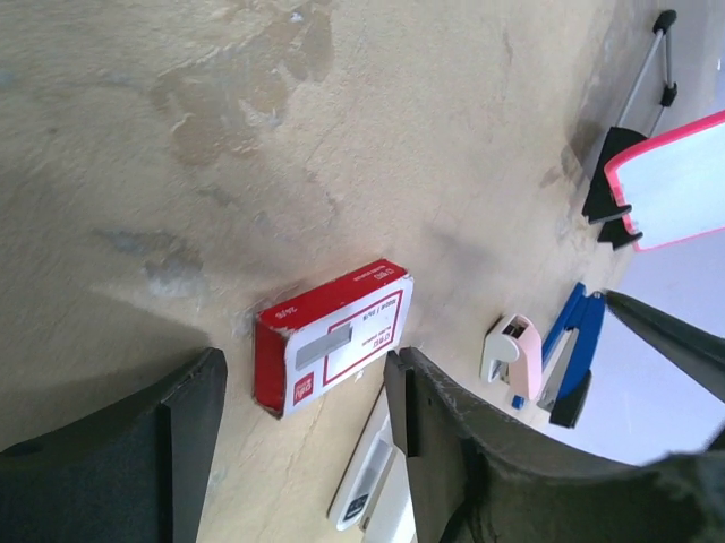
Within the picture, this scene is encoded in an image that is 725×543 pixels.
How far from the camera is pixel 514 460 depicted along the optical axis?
0.227 feet

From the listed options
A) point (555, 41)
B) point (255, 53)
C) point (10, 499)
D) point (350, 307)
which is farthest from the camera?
point (555, 41)

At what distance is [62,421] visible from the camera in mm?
117

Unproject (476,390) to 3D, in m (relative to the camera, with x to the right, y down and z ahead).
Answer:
(0.092, 0.098, 0.401)

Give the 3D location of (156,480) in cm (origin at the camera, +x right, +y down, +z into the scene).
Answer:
(-3.8, 3.8, 8.7)

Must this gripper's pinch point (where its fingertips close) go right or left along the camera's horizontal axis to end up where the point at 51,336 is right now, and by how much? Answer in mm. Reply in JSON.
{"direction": "left", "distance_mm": 56}

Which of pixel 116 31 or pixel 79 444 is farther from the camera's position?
pixel 116 31

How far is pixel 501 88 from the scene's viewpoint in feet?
0.749

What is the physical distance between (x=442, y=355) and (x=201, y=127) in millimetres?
227

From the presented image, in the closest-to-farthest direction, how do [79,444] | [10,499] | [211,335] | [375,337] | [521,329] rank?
[10,499] → [79,444] → [211,335] → [375,337] → [521,329]

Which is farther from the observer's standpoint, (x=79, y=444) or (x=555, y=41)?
(x=555, y=41)

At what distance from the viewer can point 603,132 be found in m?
0.387

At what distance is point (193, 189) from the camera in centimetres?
12.1

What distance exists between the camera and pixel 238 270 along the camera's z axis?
0.474ft

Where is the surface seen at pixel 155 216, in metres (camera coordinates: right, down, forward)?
(-0.051, -0.013, 0.116)

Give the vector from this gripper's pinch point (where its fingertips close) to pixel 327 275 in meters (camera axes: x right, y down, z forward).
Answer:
(0.002, -0.025, 0.033)

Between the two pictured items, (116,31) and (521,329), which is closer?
(116,31)

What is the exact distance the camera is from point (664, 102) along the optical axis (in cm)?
50.2

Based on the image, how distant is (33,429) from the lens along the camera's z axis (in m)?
0.112

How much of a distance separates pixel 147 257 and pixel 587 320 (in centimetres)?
50.6

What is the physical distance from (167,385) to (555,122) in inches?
10.88

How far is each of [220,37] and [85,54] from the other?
3.1cm

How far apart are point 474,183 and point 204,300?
15.6cm

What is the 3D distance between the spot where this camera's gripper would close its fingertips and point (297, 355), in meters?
0.012

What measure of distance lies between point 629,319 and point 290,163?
12.0cm

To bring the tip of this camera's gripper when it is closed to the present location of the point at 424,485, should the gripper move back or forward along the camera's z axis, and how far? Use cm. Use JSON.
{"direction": "back", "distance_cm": 3.8}

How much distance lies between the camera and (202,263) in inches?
5.21
